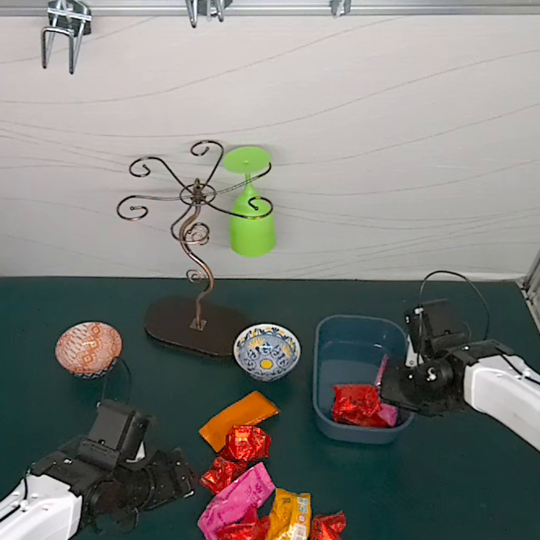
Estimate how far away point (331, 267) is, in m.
1.239
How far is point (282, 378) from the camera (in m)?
1.063
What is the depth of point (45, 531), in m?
0.561
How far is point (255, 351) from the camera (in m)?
1.117
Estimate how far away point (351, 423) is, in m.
1.003
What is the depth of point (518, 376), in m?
0.632
